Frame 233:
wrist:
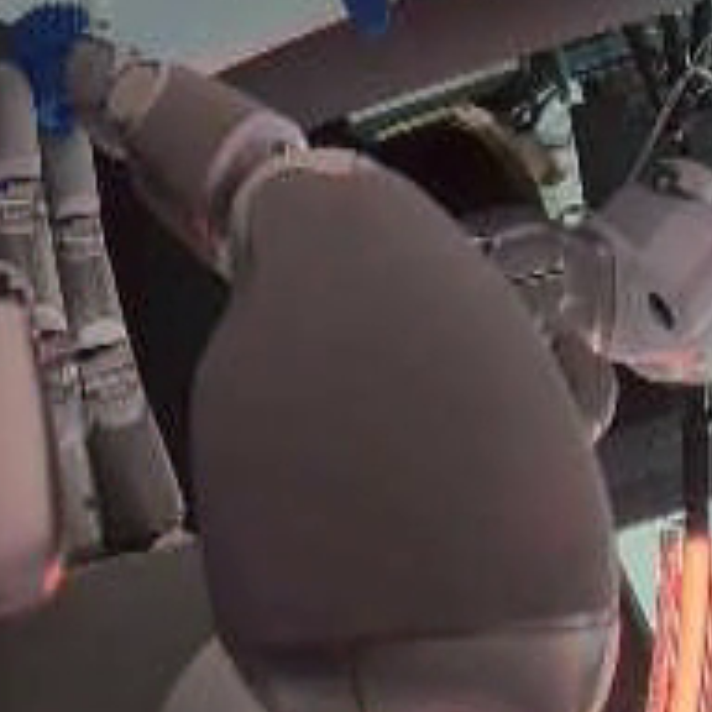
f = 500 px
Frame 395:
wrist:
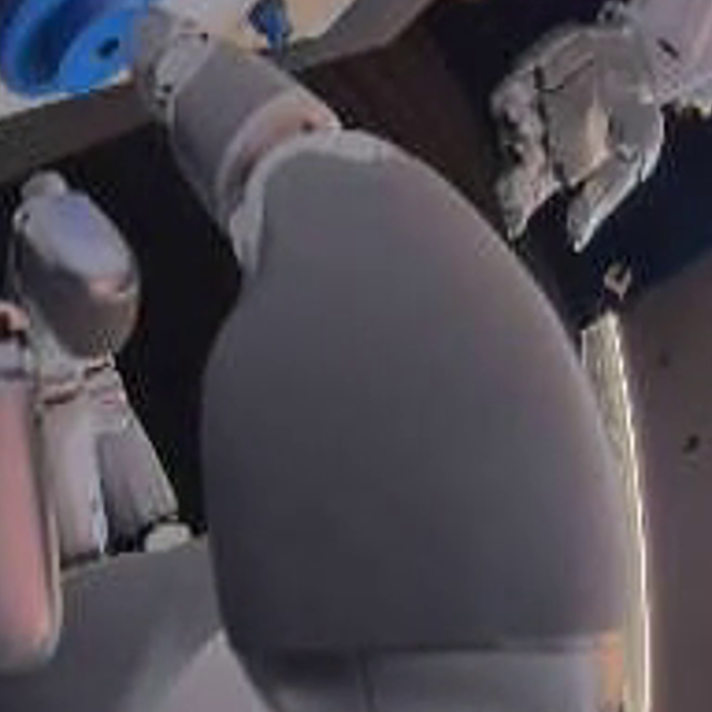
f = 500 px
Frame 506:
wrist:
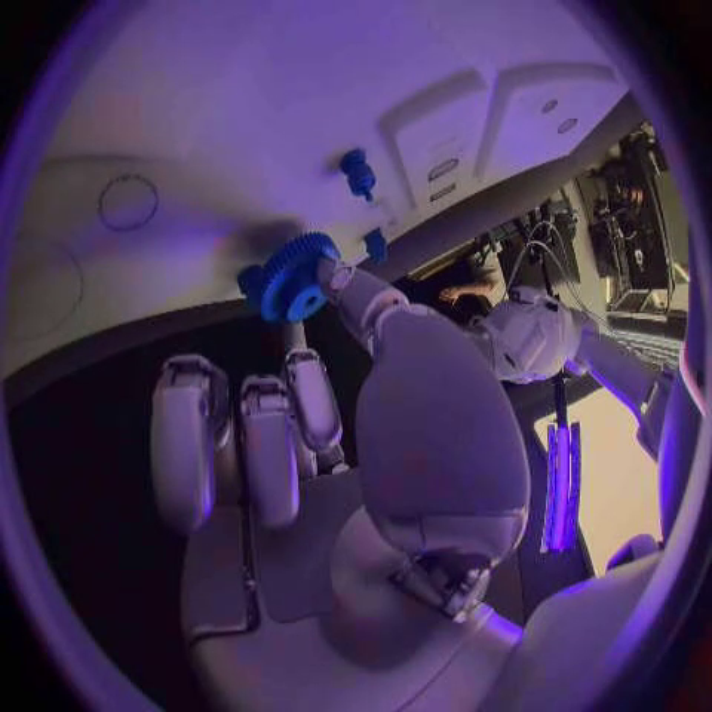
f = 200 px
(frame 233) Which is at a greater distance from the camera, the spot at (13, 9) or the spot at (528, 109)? spot at (528, 109)
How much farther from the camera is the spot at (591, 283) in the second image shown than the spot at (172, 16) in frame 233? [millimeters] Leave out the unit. 3094
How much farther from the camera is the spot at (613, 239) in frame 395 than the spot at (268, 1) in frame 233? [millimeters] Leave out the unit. 2965
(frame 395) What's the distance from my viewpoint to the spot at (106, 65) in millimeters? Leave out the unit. 127
